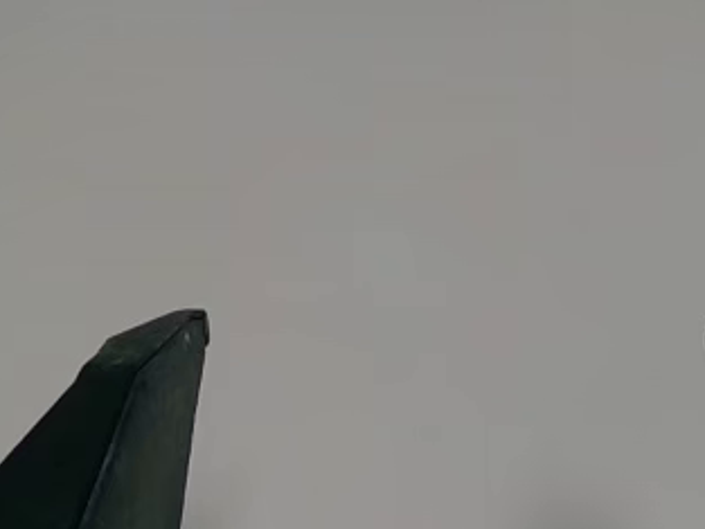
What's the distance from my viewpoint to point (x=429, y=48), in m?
0.325

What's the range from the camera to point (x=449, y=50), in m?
0.323

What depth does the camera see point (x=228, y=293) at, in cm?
23.7

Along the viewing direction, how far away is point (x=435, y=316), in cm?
22.7

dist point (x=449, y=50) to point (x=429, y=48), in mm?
8

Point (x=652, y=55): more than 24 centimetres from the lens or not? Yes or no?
yes

